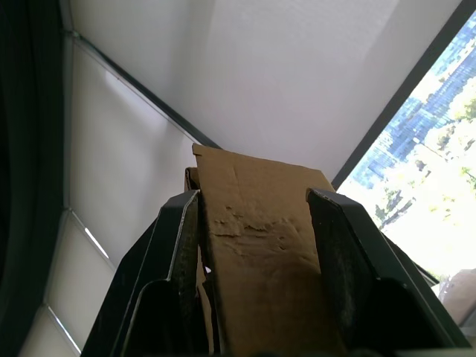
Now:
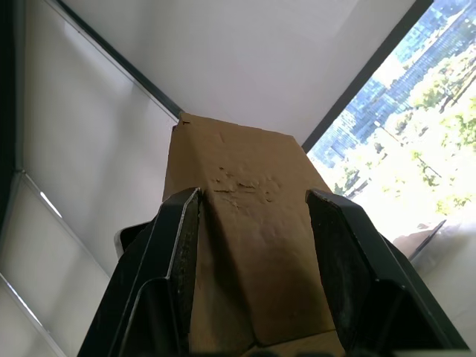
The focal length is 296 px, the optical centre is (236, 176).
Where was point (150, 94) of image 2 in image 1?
[184, 130]
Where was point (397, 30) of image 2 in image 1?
[429, 45]
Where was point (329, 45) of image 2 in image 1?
[357, 67]
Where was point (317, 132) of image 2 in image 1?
[353, 155]
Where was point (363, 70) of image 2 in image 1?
[396, 88]
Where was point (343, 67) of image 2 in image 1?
[374, 87]
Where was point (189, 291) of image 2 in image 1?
on the gripper
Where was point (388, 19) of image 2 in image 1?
[418, 36]
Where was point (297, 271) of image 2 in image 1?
on the gripper
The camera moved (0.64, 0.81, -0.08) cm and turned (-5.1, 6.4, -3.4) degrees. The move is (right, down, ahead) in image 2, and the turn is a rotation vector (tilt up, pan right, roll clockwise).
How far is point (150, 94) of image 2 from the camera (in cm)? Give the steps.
Match in image 1: (184, 130)
Lens distortion: small
With the camera's turn undone = (184, 130) rotated by (5.1, -6.4, 3.4) degrees = (152, 97)
Disparity in y = 97 - 94 = 3 px, too small to triangulate
Depth by eye ≈ 103.2 cm
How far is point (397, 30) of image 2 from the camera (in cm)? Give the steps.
Match in image 1: (429, 45)
Lens distortion: small
With the camera's turn undone = (429, 45) rotated by (5.1, -6.4, 3.4) degrees = (399, 33)
Disparity in y = 33 - 30 = 3 px, too small to triangulate
Depth by eye ≈ 66.6 cm
